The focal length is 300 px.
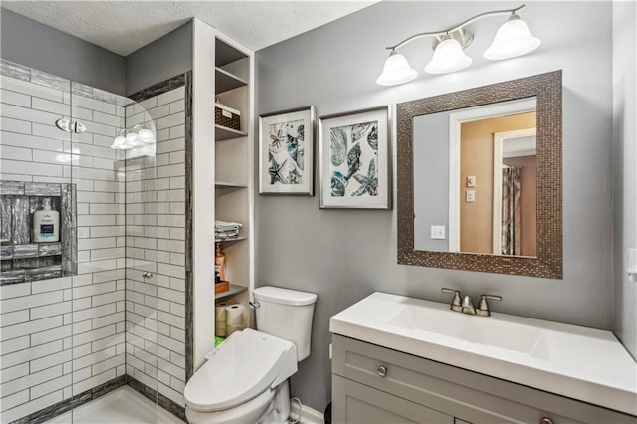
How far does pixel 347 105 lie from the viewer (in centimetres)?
172

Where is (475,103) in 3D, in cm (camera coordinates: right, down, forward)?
(70, -49, 134)

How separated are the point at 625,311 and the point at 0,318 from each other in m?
2.75

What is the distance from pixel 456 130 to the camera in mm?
1406

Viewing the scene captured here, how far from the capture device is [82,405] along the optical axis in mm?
1915

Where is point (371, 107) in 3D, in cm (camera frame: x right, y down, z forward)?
(29, -56, 161)

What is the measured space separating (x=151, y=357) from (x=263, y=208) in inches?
48.5

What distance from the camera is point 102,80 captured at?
212 centimetres

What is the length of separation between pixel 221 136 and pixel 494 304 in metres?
1.92

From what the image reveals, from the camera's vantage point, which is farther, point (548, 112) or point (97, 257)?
point (97, 257)

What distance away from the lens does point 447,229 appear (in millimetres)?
1429

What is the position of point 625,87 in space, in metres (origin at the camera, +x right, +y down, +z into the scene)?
(1.01, -0.41, 0.99)

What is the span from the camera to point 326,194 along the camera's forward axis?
70.1 inches

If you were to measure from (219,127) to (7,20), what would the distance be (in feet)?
4.13

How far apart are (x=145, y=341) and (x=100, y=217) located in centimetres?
88

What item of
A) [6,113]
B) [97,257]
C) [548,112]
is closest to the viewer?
[548,112]

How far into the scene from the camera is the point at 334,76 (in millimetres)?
1769

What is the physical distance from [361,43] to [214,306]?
1.79m

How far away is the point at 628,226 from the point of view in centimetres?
96

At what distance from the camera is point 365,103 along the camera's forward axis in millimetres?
1655

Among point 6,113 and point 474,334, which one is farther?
point 6,113

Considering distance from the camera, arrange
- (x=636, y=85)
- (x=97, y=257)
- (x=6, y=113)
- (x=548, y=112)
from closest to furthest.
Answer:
1. (x=636, y=85)
2. (x=548, y=112)
3. (x=6, y=113)
4. (x=97, y=257)

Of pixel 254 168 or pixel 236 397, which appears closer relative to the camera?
pixel 236 397
